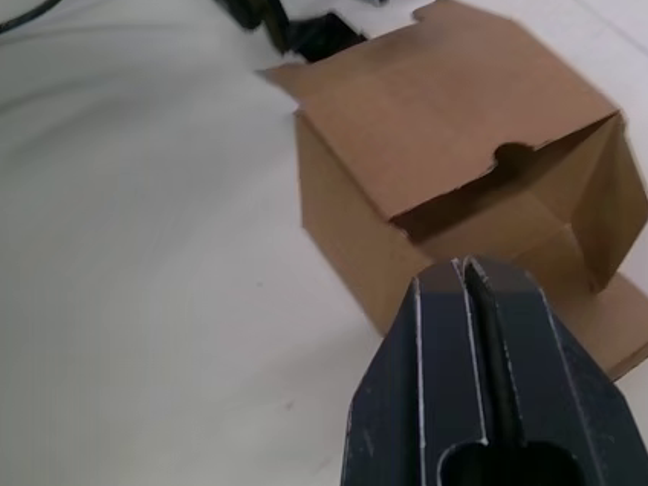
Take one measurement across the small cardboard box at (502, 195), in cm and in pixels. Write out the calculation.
Physical span: about 12.5 cm
Opposite edges: (324, 252), (631, 155)
Apparent span = sqrt((631 - 324)^2 + (252 - 155)^2) = 322 px
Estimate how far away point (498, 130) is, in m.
0.204
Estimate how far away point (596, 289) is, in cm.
24.4
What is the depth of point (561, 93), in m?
0.215
